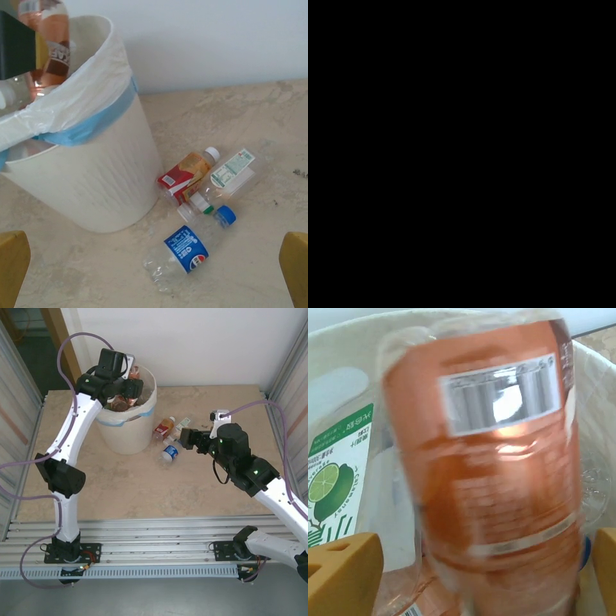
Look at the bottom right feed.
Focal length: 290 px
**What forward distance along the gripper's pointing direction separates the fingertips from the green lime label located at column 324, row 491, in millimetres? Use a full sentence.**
Along the tool axis, the green lime label located at column 324, row 491 sits beyond the tool tip by 51 mm.

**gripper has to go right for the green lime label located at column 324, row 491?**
no

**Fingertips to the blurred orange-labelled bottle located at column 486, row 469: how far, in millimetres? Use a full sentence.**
The Euclidean distance from the gripper fingertips to the blurred orange-labelled bottle located at column 486, row 469 is 31 mm.

